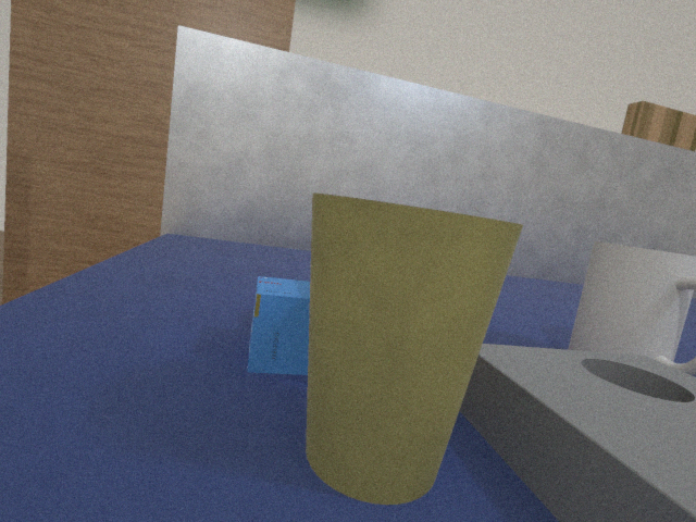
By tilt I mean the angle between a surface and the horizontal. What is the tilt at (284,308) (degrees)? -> 90
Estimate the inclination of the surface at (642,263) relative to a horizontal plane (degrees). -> 90
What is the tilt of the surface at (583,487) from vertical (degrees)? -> 0
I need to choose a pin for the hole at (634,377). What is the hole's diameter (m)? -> 0.051
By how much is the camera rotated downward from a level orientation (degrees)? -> 8
